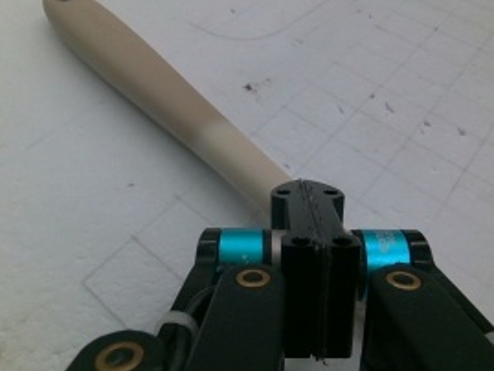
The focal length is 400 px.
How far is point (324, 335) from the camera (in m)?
0.078
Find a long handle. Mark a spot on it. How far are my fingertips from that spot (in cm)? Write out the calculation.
Where the fingertips would meet: pixel (298, 222), depth ≈ 11.4 cm
Long handle: pixel (98, 35), depth ≈ 16.1 cm
Ahead = object depth - fingertip depth = 16.1 - 11.4 = 4.7 cm
Right of the fingertips ≈ -7.7 cm
Down from the fingertips ≈ -7.2 cm
Distance = √(ahead² + right² + down²) = √(4.7² + (-7.7)² + (-7.2)²) = 11.5 cm
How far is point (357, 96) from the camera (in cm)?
17.0
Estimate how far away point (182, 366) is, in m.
0.056
